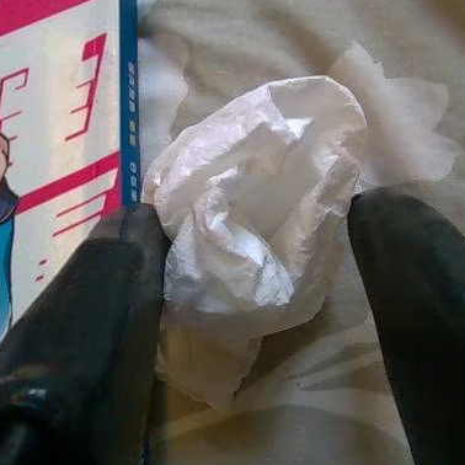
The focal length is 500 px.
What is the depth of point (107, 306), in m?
0.066
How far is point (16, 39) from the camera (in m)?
0.122
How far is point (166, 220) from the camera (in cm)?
10.6
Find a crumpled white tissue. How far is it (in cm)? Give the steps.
Position in the image: (254, 208)
Endpoints: (194, 398), (282, 80)
Size in the image = √((282 - 194)² + (398 - 80)²) = 330 px
Physical size ≈ 7.4 cm
Distance = focal length · physical size / size in the image = 500 · 7.4 / 330 = 11.2 cm
